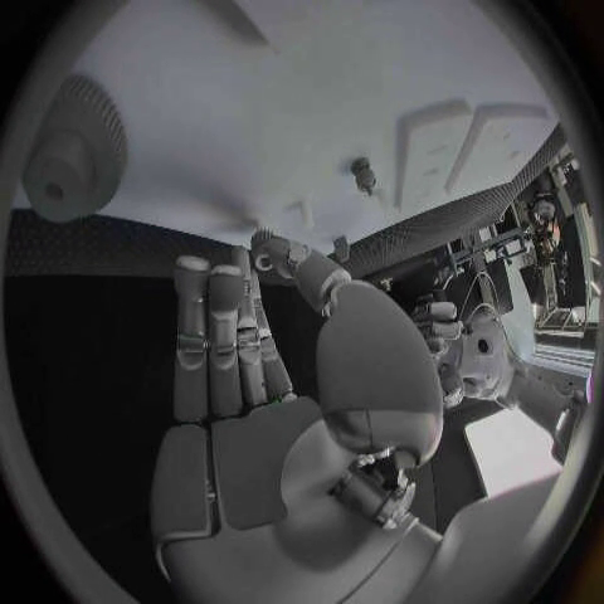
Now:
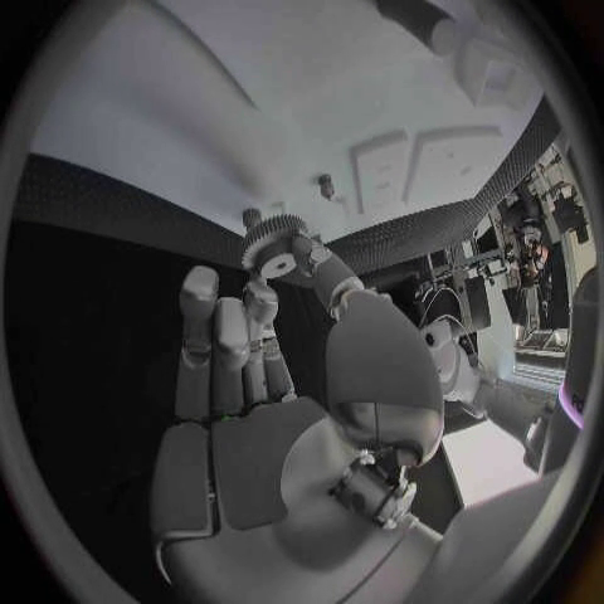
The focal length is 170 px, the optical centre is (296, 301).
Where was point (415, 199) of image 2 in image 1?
[458, 186]
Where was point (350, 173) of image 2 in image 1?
[394, 155]
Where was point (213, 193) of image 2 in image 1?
[204, 200]
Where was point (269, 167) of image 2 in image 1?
[284, 152]
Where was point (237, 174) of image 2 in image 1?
[235, 167]
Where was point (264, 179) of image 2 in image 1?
[277, 170]
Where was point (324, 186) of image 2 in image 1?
[360, 175]
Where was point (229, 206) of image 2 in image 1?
[230, 215]
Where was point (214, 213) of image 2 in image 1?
[211, 226]
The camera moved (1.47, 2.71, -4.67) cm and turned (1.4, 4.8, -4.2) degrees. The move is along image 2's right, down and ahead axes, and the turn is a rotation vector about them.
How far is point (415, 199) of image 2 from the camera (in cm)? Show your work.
Match in image 1: (458, 186)
Lens distortion: too large to triangulate
Estimated depth ≈ 19.5 cm
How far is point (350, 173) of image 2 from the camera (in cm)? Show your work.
Match in image 1: (394, 155)
Lens distortion: too large to triangulate
Estimated depth ≈ 14.8 cm
